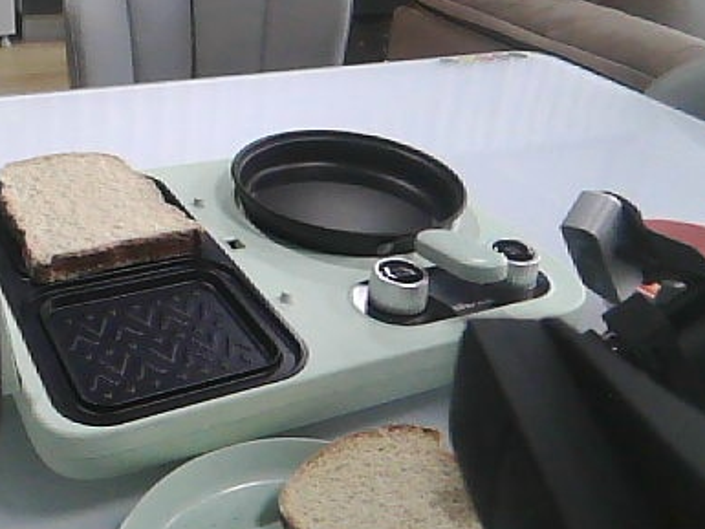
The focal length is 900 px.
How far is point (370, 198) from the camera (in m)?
0.655
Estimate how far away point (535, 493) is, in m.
0.086
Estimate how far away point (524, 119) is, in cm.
98.1
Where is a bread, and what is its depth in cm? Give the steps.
Location: (86, 215)
Edges: (13, 226), (162, 195)
Apparent size = sqrt((162 - 13)^2 + (226 - 195)^2) = 152 px
True size ≈ 9.9 cm
Distance from the camera = focal length * true size / apparent size = 900 * 9.9 / 152 = 58.6 cm
